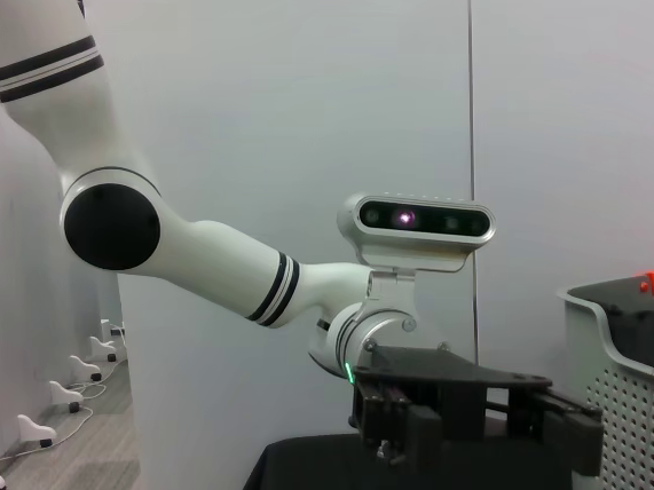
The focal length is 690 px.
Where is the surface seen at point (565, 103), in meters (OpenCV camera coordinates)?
(0.250, -0.148, 0.734)

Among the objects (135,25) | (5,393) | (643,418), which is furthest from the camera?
(5,393)

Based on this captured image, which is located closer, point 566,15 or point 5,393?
point 566,15

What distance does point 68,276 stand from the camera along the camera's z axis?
7.846 ft

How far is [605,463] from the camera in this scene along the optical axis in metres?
0.55

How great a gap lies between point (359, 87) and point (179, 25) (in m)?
0.19

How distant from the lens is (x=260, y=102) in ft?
2.32

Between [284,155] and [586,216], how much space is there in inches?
13.22

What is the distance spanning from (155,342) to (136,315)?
0.121 ft

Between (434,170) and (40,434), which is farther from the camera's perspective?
(40,434)

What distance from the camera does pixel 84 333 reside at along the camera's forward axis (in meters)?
2.54

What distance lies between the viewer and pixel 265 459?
0.76 metres

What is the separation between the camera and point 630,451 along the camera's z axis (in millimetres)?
523

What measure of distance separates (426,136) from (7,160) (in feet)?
5.28

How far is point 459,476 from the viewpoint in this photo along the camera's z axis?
2.247ft

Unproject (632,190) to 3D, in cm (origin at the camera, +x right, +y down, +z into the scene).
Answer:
(33.1, -5.9, 75.6)

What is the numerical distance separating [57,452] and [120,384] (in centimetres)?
53.3

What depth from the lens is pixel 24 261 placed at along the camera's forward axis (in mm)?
2095

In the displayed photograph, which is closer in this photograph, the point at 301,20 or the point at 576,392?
the point at 576,392

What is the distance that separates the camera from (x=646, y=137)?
745 millimetres

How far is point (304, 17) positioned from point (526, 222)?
12.58 inches

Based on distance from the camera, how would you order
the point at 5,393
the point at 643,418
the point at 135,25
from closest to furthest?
the point at 643,418 < the point at 135,25 < the point at 5,393

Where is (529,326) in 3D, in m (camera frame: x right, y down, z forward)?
(0.229, 0.093, 0.783)
